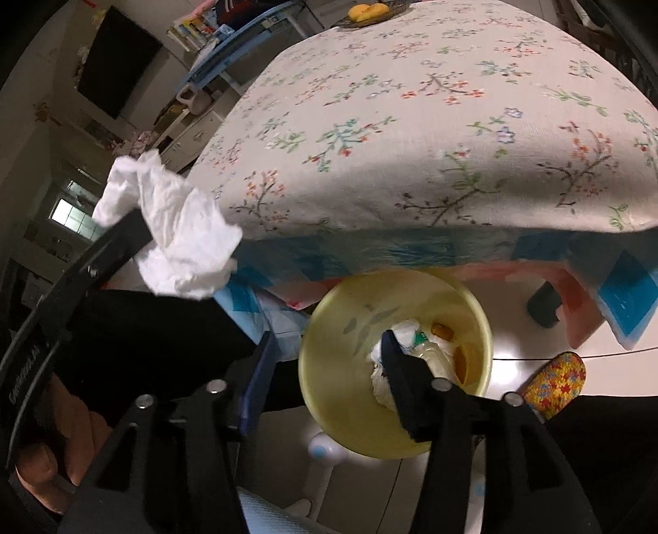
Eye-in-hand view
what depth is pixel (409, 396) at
About 3.0 inches
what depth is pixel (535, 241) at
About 5.9 inches
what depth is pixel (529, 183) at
About 3.5 inches
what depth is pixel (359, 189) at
About 5.1 inches
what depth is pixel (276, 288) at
About 13.5 inches
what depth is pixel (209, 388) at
About 2.9 inches
